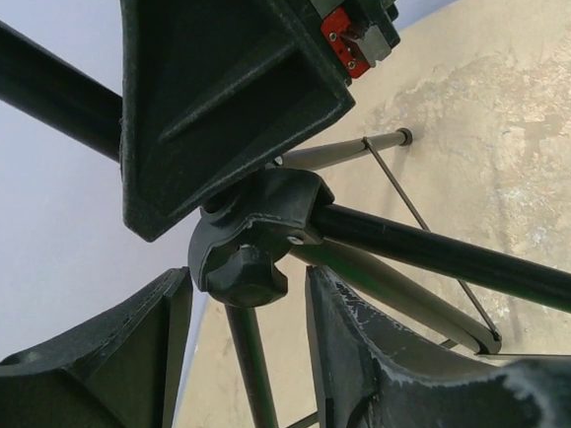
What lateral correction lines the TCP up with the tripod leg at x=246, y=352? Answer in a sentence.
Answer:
Laterally, the tripod leg at x=246, y=352 lies away from the gripper tips by 0.4 cm left.
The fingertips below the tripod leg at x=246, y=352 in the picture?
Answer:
No.
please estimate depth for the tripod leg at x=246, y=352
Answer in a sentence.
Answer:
Seen from the camera, the tripod leg at x=246, y=352 lies at a depth of 19.1 cm.
